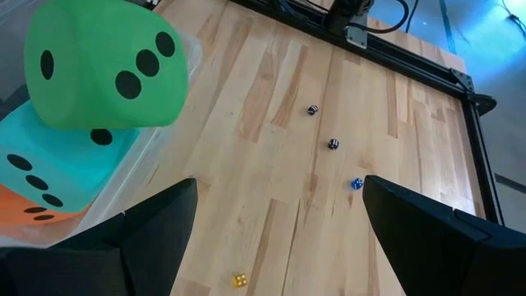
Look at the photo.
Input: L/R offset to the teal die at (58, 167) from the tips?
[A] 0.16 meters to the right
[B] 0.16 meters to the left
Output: [B]
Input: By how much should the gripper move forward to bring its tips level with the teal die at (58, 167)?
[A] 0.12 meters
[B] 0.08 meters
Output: [B]
